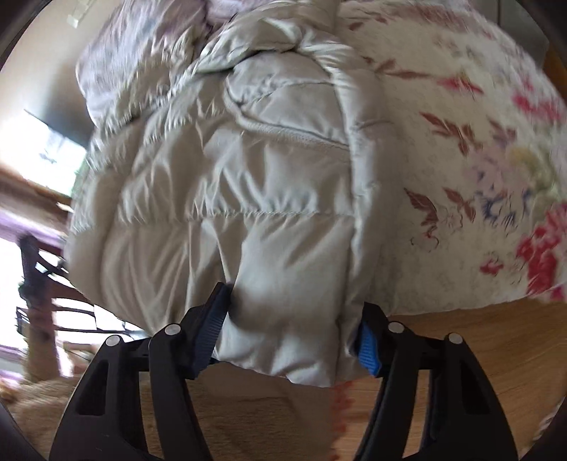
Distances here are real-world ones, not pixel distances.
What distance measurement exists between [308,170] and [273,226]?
37 millimetres

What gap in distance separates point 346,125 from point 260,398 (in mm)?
330

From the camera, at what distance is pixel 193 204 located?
0.533ft

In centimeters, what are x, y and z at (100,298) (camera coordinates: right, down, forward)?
(-21.0, 7.9, 17.8)

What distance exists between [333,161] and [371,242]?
5.0 cm

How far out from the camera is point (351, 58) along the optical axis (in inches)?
4.85

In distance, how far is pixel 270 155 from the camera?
0.131m

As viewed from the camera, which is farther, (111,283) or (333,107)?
(111,283)

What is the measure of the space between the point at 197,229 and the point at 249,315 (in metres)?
0.076

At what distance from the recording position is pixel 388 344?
7.1 centimetres

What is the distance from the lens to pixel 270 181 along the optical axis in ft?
0.412

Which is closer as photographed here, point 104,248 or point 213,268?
point 213,268

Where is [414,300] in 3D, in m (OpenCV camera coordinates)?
(0.074, 0.040, 0.103)

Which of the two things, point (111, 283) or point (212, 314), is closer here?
point (212, 314)

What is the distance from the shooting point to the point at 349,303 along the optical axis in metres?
0.096

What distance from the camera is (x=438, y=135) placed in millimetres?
115

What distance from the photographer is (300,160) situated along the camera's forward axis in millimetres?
122

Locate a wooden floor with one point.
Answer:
(512, 360)
